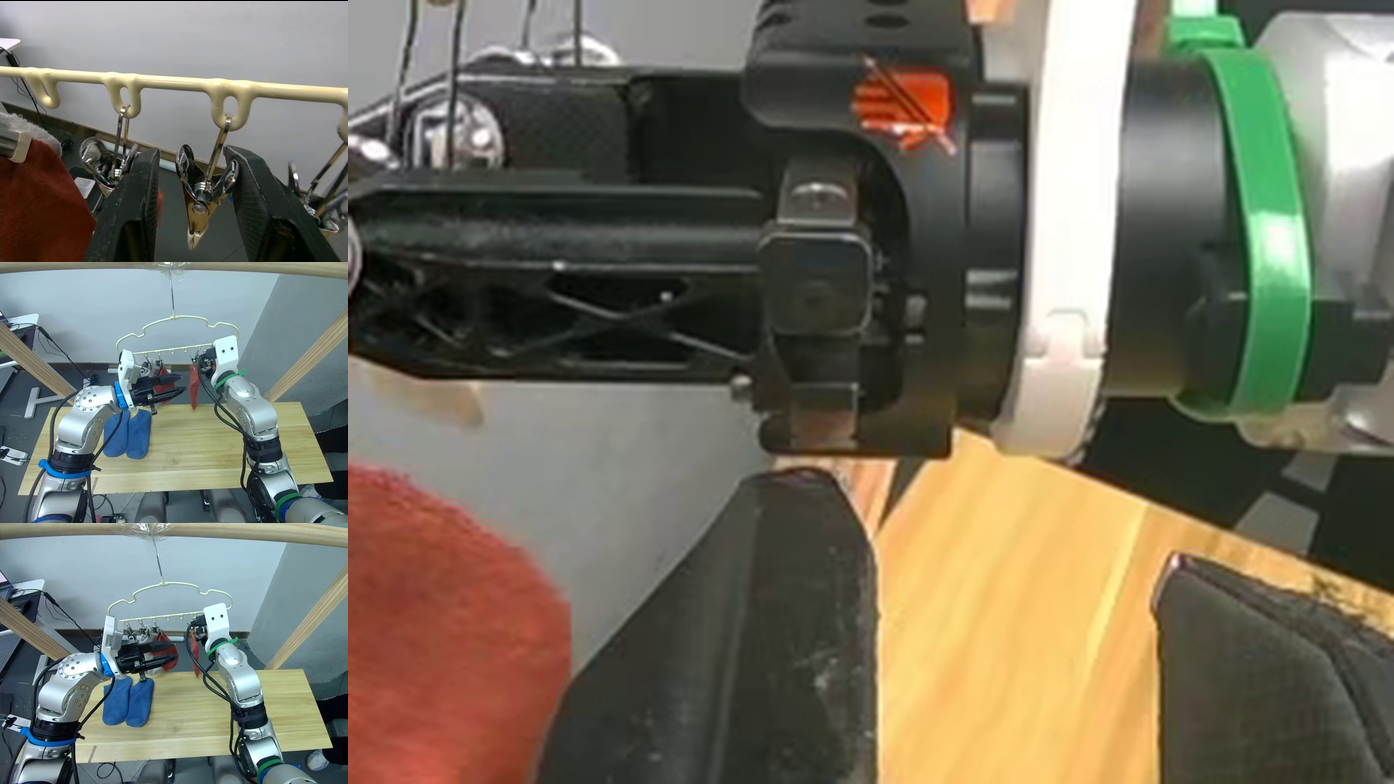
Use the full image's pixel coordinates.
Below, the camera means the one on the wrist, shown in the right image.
Query: Give me the depth of the spot at (1096, 92).
Result: 16.1 cm
Query: What depth does the camera see the spot at (1343, 75) at?
Result: 16.8 cm
Query: Tell me how far into the scene the spot at (1367, 190) sits, measured from the camera.
Result: 16.6 cm
Query: Between the spot at (1213, 378) and the spot at (660, 124), what's the distance?
Result: 7.8 cm
Query: Looking at this photo, what's the depth of the spot at (1213, 378)?
Result: 16.9 cm
